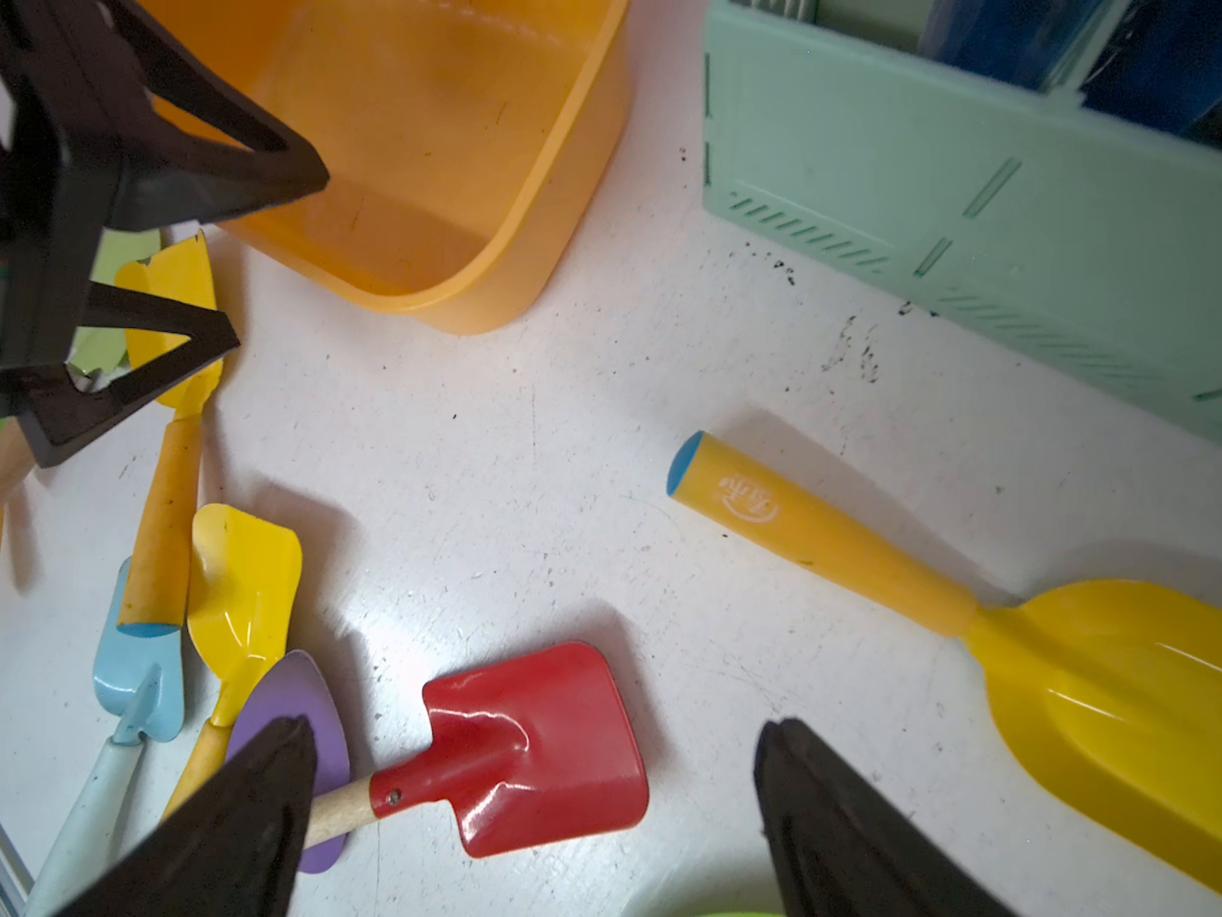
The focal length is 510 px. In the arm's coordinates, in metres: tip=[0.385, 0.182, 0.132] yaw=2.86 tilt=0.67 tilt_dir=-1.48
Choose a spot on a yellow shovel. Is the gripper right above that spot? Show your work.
Yellow shovel: at (1143, 692)
Where the gripper would land: (632, 636)
Error right in the image: about 0.157 m
Error up in the image: about -0.004 m
Image right, in the arm's axes = (cos(yaw), sin(yaw)) = (cos(2.86), sin(2.86)) = (-0.961, 0.278)
Image up, in the arm's axes = (-sin(yaw), cos(yaw)) = (-0.278, -0.961)
Move = error right * image right + error up * image up = 0.157 * (-0.961, 0.278) + (-0.004) * (-0.278, -0.961) = (-0.150, 0.047) m
New position = tip + move = (0.385, 0.182) + (-0.150, 0.047) = (0.235, 0.229) m
Distance to move = sqrt((-0.150)^2 + 0.047^2) = 0.157 m
Lined up (within 0.02 m)? 0.157 >= 0.02, so no
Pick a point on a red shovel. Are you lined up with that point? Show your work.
Red shovel: at (532, 759)
Where the gripper would land: (632, 636)
Error right in the image: about -0.041 m
Error up in the image: about -0.046 m
Image right, in the arm's axes = (cos(yaw), sin(yaw)) = (cos(2.86), sin(2.86)) = (-0.961, 0.278)
Image up, in the arm's axes = (-sin(yaw), cos(yaw)) = (-0.278, -0.961)
Move = error right * image right + error up * image up = -0.041 * (-0.961, 0.278) + (-0.046) * (-0.278, -0.961) = (0.052, 0.033) m
New position = tip + move = (0.385, 0.182) + (0.052, 0.033) = (0.437, 0.215) m
Distance to move = sqrt(0.052^2 + 0.033^2) = 0.062 m
Lined up (within 0.02 m)? 0.062 >= 0.02, so no
